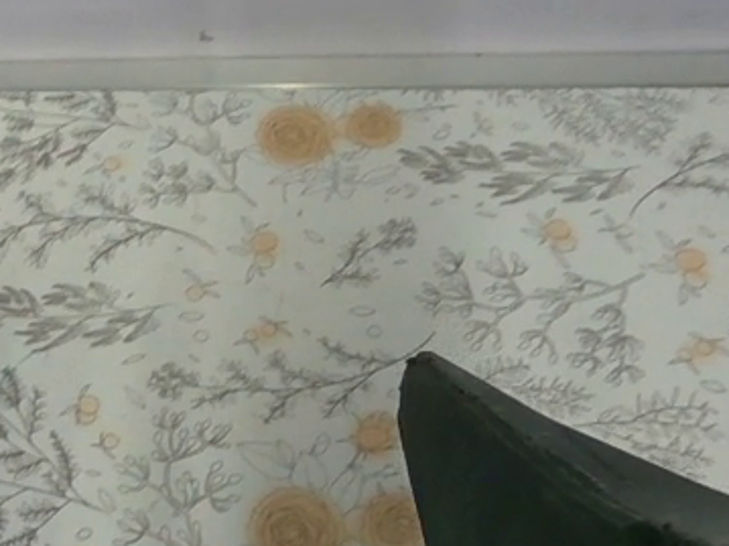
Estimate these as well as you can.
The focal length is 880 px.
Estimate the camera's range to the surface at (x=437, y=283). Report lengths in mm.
Estimated at 428 mm.

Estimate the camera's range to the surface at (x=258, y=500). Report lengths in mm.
Estimated at 373 mm.

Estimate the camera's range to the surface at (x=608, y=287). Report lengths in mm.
Estimated at 433 mm.

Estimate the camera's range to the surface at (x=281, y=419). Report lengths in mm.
Estimated at 391 mm.

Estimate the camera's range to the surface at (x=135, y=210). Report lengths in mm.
Estimated at 435 mm.

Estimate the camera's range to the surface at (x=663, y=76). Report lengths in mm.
Estimated at 500 mm.

